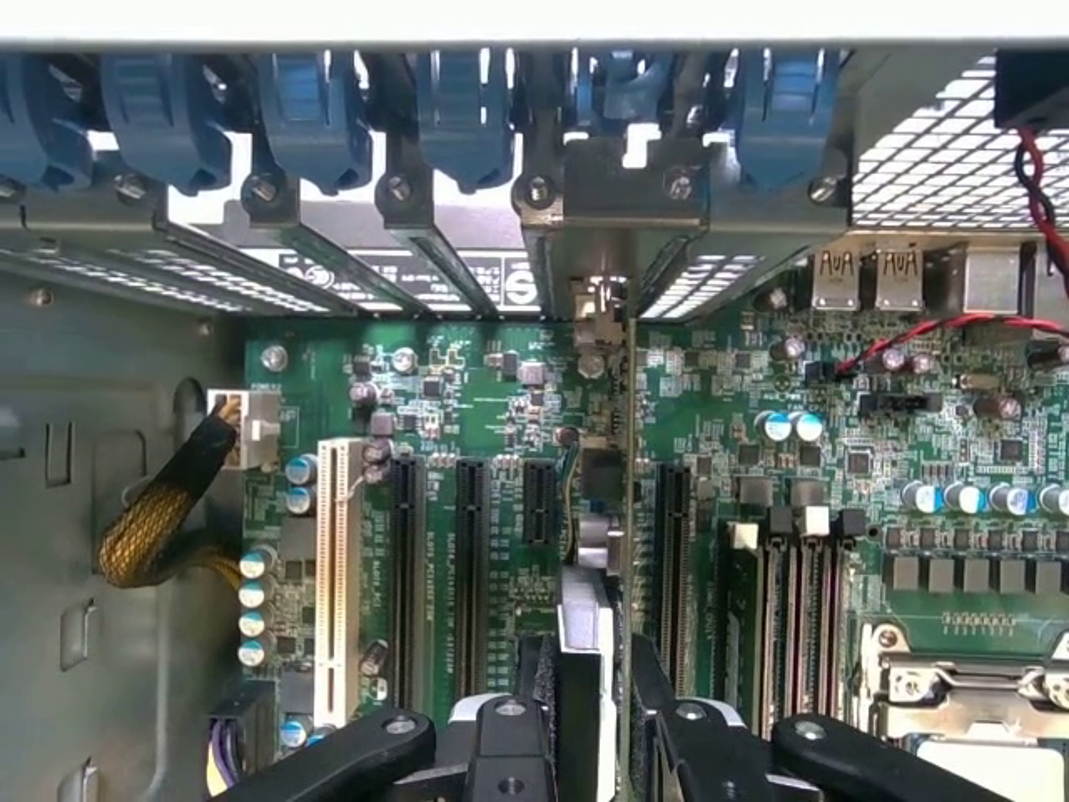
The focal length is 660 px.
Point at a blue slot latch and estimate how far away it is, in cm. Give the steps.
Pixel: (470, 117)
Opposite edges: (419, 124), (507, 118)
Size in pixels = √((507 - 419)² + (124 - 118)²) = 88 px
Real size ≈ 1.1 cm
Depth = focal length · real size / size in pixels = 660 · 1.1 / 88 = 8.3 cm
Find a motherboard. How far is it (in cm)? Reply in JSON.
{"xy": [486, 385], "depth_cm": 20.8}
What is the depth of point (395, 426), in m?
0.208
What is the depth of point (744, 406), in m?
0.204
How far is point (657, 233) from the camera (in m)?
0.098
